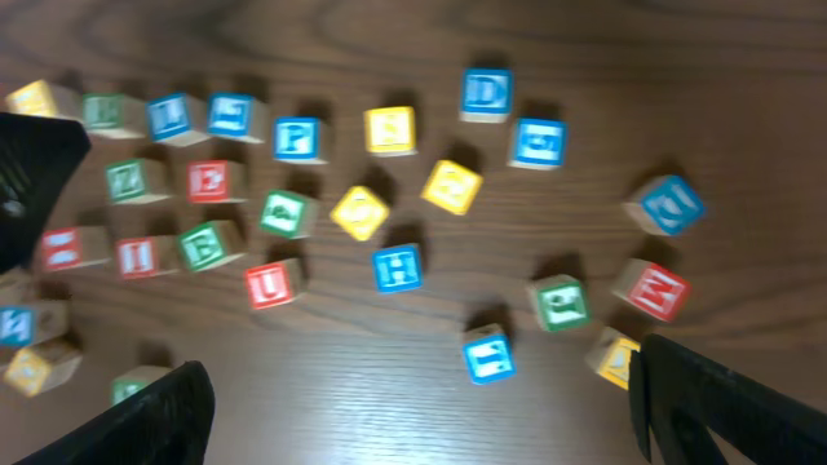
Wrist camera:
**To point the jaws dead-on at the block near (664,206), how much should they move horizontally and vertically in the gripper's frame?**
168 millimetres to the right, 29 millimetres down

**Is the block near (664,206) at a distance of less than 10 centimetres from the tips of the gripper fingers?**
No

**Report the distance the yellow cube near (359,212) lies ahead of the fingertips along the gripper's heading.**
About 207 millimetres

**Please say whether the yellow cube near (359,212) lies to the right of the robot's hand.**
No

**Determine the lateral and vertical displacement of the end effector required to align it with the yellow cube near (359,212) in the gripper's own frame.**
37 millimetres to the left, 42 millimetres down

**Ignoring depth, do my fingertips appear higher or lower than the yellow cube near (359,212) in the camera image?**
Lower

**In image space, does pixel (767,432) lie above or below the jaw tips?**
Below

